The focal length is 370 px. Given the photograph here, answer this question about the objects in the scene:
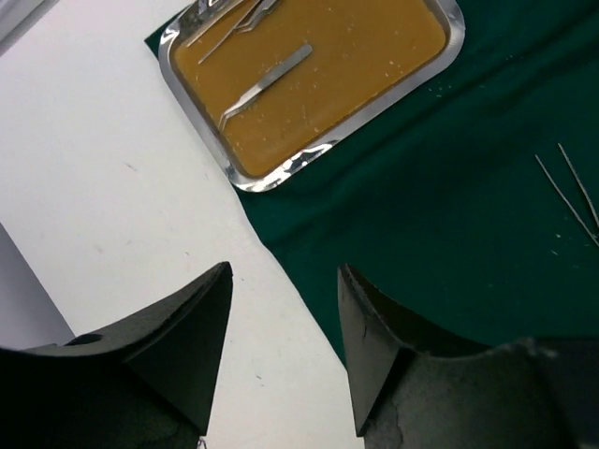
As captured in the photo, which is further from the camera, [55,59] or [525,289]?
[55,59]

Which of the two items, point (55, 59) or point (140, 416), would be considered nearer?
point (140, 416)

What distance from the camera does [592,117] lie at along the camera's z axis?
0.317 metres

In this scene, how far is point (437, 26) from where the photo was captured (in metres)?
0.326

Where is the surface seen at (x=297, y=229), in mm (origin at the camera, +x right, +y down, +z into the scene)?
(0, 1, 370)

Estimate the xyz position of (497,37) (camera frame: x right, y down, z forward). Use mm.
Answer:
(176, -168, 320)

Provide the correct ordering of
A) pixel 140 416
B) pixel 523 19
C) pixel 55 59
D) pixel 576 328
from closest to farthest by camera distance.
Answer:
pixel 140 416 < pixel 523 19 < pixel 576 328 < pixel 55 59

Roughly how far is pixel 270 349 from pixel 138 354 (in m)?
0.364

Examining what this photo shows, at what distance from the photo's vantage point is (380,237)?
1.200 feet

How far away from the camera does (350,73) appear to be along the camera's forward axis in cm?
34.7

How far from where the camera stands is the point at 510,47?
319 mm

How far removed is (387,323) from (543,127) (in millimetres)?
330

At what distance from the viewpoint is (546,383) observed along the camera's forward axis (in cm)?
3.1

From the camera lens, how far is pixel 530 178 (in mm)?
334

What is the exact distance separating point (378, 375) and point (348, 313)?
0.138 feet

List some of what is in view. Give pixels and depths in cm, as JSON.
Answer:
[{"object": "bare table", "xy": [113, 207], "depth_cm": 41.9}, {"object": "steel tray", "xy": [374, 111], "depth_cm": 33.8}]

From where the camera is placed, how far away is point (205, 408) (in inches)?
4.21

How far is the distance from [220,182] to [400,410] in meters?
0.355
